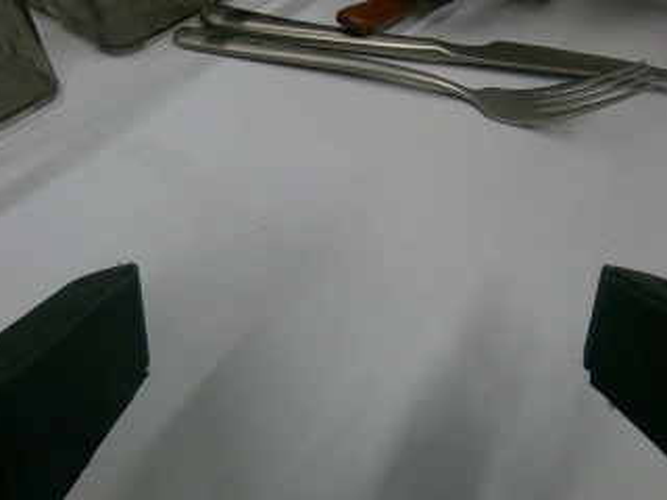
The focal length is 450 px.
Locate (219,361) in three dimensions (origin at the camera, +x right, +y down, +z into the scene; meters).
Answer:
(-0.030, 0.029, 0.117)

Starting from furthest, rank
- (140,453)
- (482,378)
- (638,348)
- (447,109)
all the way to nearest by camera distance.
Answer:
(447,109), (482,378), (140,453), (638,348)

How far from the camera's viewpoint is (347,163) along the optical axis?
0.163 metres

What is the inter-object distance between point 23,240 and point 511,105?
186mm

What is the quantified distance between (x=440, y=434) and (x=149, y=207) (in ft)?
0.355

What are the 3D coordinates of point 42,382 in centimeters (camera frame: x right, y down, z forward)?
(-3.9, 1.8, 6.0)

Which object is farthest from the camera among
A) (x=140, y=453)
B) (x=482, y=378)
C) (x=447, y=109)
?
(x=447, y=109)

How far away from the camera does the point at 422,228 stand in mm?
151

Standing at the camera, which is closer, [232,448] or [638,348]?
[638,348]

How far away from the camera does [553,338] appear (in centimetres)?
13.3

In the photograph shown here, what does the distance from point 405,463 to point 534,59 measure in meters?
0.186

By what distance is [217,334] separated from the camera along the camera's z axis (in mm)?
121

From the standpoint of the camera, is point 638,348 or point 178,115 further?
point 178,115

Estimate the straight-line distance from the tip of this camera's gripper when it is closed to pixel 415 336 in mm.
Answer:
27

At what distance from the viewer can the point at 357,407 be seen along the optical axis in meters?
0.115

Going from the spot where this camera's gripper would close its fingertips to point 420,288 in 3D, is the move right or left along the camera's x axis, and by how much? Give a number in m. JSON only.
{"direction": "right", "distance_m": 0.019}

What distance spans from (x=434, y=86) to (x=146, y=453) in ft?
0.556

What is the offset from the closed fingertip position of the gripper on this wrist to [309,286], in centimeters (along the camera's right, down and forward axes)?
(-1.5, 0.3, 1.9)

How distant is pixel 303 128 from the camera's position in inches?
6.76

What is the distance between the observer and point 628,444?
0.118 m

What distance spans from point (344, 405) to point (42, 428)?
0.071m

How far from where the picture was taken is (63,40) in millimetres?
185

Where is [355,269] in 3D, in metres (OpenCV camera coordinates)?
(0.007, 0.006, 0.138)

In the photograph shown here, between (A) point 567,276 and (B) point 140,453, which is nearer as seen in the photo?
(B) point 140,453

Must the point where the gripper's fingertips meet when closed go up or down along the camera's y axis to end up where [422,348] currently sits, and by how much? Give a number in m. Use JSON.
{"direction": "down", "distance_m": 0.020}

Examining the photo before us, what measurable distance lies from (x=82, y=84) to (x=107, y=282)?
0.129m

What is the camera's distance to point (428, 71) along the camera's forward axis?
0.200m
